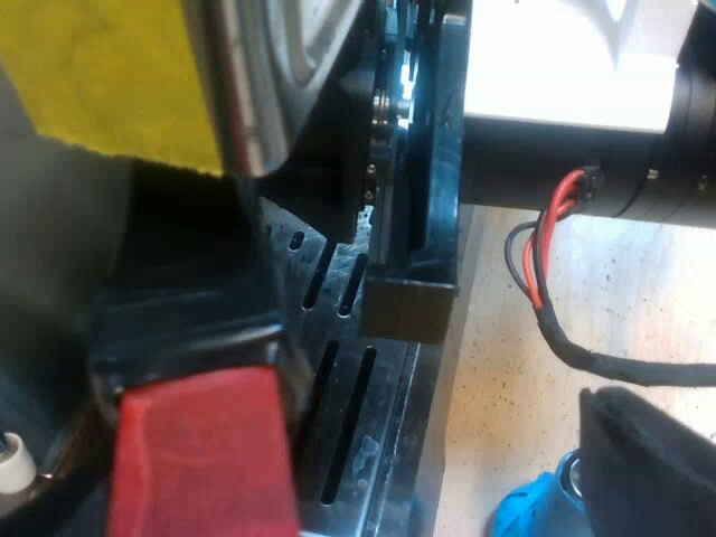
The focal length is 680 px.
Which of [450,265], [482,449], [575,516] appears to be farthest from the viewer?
[482,449]

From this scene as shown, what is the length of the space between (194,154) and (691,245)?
353 mm

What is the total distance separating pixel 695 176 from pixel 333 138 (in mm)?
94

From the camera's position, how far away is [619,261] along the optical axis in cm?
37.0

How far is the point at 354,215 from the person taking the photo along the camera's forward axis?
0.176m

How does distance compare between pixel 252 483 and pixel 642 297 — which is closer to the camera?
pixel 252 483

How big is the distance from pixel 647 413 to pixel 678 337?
259 mm

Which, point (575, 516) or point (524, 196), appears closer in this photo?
point (524, 196)

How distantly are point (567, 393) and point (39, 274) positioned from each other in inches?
9.11

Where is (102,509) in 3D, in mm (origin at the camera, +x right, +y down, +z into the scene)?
(-32, 27, 83)

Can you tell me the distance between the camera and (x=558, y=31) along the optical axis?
0.167 metres

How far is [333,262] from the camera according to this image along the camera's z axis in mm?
303

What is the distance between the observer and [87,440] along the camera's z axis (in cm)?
24.4

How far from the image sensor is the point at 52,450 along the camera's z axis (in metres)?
0.240

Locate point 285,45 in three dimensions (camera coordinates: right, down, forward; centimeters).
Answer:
(-0.9, -2.8, 7.9)

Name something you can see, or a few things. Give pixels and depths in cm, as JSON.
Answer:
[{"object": "espresso machine", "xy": [252, 90], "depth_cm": 7.6}, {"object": "blue tamper", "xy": [534, 514], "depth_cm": 25.5}, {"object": "drip tray", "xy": [347, 382], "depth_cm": 26.1}]

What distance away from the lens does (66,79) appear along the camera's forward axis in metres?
0.076

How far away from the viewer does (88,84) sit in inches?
3.01
